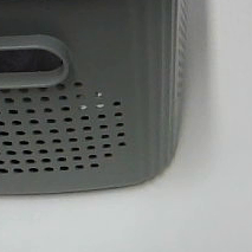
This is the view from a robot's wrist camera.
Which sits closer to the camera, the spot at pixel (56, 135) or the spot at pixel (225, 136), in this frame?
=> spot at pixel (56, 135)
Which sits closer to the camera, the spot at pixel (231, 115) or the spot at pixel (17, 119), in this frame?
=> spot at pixel (17, 119)
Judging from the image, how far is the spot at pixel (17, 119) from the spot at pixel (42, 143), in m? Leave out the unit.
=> 0.026
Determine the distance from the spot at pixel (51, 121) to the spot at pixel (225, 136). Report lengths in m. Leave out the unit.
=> 0.157
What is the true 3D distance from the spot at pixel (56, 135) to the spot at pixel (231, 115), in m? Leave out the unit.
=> 0.166
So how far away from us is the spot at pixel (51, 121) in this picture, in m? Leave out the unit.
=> 0.374
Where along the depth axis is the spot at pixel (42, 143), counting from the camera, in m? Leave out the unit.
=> 0.389
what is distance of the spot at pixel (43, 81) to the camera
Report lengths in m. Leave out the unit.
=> 0.339
